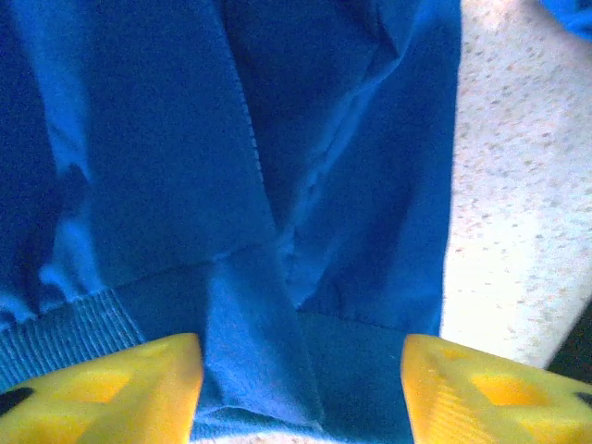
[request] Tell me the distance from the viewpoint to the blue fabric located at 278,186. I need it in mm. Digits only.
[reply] 126
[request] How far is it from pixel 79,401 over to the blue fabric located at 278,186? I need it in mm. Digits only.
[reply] 84
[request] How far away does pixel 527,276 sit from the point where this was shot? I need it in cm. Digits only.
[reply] 19.1
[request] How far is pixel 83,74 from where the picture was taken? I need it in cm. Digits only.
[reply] 10.0
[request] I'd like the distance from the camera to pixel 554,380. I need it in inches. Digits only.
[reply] 2.7
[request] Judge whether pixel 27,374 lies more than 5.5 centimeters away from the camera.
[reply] Yes
